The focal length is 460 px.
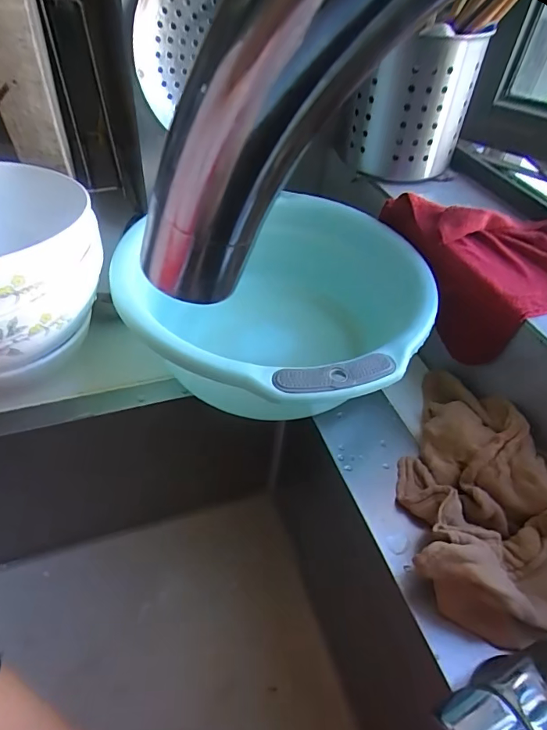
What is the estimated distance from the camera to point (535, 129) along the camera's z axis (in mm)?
509

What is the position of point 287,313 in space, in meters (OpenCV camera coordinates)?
(0.016, -0.056, 0.496)

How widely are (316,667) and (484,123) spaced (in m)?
0.595

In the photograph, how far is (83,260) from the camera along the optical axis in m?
0.314

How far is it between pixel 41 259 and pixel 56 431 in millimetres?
164

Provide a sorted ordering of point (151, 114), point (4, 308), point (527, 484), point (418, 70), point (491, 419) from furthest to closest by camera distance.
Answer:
point (151, 114) → point (418, 70) → point (491, 419) → point (527, 484) → point (4, 308)

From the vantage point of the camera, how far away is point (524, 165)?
1.616 feet

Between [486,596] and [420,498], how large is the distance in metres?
0.080

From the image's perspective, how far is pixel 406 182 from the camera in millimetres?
475

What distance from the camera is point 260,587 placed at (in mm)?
497

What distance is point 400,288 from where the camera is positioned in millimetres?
411

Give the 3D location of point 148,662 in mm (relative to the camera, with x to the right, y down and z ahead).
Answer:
(-120, 287, 442)

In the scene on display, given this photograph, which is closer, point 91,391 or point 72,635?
point 91,391

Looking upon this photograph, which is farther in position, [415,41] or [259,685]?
[259,685]

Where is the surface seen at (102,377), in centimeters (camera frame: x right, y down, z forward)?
(-14.9, 1.1, 40.0)

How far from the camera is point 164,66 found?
428 mm

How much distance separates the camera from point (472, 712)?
0.665ft

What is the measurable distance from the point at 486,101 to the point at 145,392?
0.485 m

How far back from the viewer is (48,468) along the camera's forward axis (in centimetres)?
40.9

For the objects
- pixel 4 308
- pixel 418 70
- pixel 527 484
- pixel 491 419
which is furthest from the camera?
pixel 418 70

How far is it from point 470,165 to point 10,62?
433mm

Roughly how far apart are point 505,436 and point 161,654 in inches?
14.94

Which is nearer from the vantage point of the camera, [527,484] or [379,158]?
[527,484]
